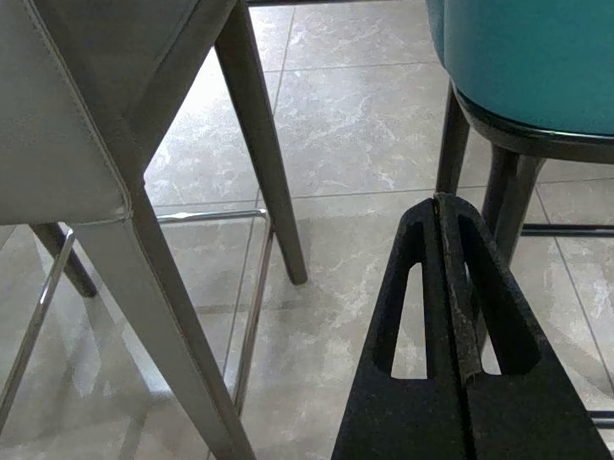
(1) Kindly provide the distance between the point at (x=581, y=139) and the point at (x=349, y=192). Give it in inches. Reply in plain English.
Solution: Somewhere around 33.1 inches.
(2) Kindly provide the distance between the point at (x=613, y=208) and the point at (x=296, y=282). Give it in inches. Reply in plain English.
Solution: Somewhere around 25.9 inches.
(3) Kindly provide the distance between the point at (x=89, y=3) and the point at (x=317, y=446). Give it in inches. Reply in plain English.
Solution: Somewhere around 23.7 inches.
(4) Please report the distance between the lens and the point at (x=82, y=335). Give it in inches. Reply in plain English.
Solution: Approximately 39.1 inches.
(5) How far does the camera sit from the point at (x=317, y=446) in inches? Reply in plain English.
Solution: It's roughly 30.5 inches from the lens.
(6) How much distance separates the camera from the point at (x=581, y=139) in inches? Reply in plain English.
Solution: About 13.3 inches from the camera.
(7) Which sits in front relative to the camera, the point at (x=349, y=192) or the point at (x=296, y=282)? Reply in plain English.
Solution: The point at (x=296, y=282).
(8) How much distance separates the camera from the point at (x=89, y=3) in inches? Reply in plain English.
Solution: Roughly 20.6 inches.
